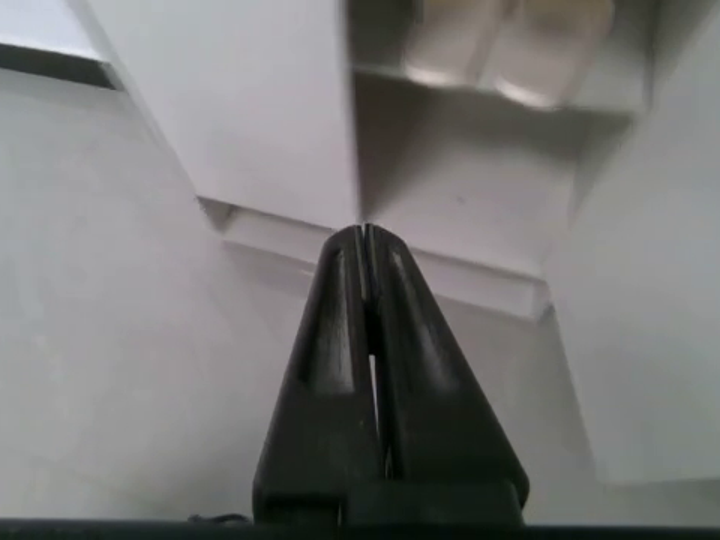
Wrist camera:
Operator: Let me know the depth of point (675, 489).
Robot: 69.5 centimeters
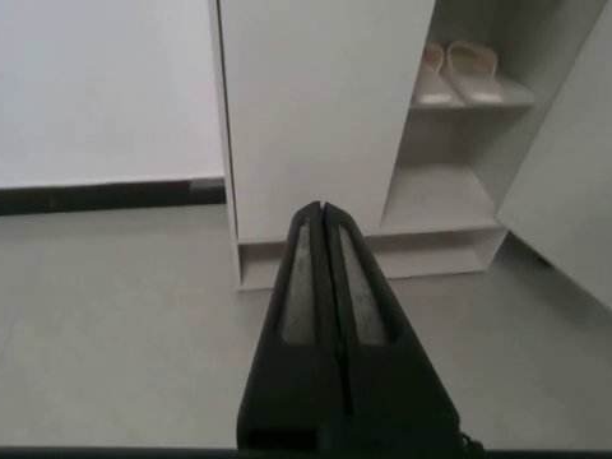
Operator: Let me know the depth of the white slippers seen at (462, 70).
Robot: 75.9 centimeters
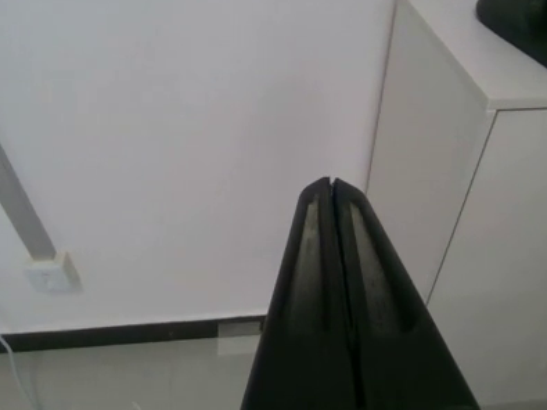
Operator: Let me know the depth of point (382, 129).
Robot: 69.0 centimeters
